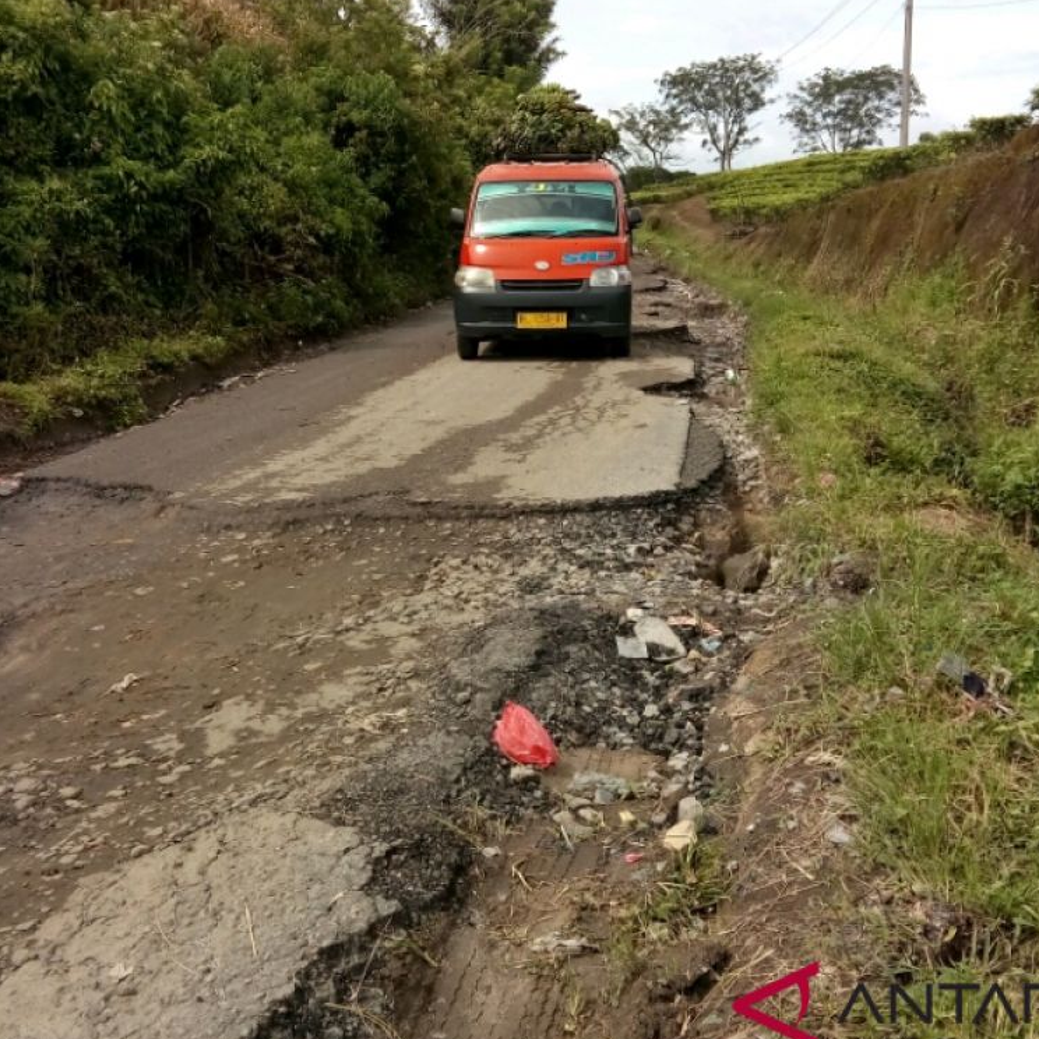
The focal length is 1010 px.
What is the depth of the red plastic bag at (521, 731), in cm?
320.7
